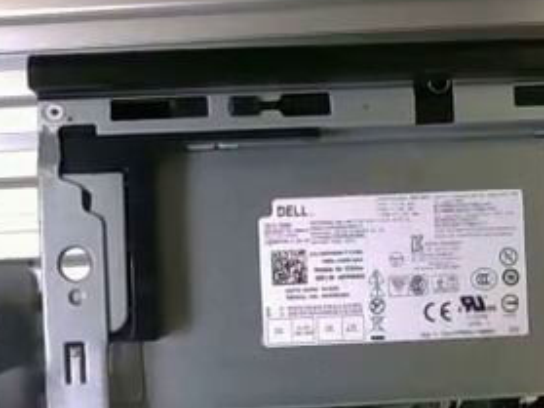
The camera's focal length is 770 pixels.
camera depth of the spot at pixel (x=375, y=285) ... 22.6 cm
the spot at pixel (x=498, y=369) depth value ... 22.7 cm
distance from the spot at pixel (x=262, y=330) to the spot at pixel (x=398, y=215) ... 5.2 cm
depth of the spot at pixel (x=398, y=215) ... 22.8 cm
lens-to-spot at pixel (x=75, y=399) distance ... 19.9 cm
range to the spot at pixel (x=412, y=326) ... 22.5 cm
